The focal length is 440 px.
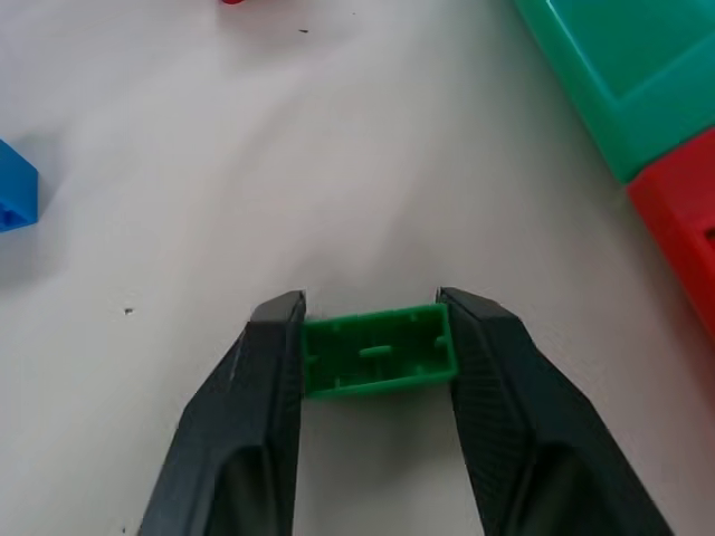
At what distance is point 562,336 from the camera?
97 mm

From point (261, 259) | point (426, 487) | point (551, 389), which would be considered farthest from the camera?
point (261, 259)

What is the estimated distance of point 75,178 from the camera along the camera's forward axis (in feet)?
0.417

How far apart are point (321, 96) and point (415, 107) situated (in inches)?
1.11

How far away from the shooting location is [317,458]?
3.50 inches

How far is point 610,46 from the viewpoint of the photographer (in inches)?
3.42

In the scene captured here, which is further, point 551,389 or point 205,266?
point 205,266

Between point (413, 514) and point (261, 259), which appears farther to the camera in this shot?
point (261, 259)

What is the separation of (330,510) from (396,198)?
0.074 metres

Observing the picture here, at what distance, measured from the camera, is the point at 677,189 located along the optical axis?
7.8cm

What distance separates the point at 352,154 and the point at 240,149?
0.032 meters

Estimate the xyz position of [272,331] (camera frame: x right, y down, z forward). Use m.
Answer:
(-0.013, 0.011, 0.074)

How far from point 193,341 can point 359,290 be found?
41 millimetres

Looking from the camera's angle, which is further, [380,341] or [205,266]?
[205,266]

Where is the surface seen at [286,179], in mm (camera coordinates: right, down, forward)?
(-18, -24, 122)

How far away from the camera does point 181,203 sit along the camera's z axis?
121 millimetres

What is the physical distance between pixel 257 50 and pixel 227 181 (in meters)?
0.050

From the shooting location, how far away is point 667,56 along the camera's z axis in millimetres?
78

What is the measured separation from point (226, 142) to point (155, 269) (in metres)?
0.042

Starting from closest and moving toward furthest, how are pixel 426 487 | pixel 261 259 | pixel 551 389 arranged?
pixel 551 389 < pixel 426 487 < pixel 261 259

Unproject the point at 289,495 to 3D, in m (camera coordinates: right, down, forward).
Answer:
(-0.010, 0.036, 0.070)

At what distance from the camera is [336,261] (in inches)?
4.35

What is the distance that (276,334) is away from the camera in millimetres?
73
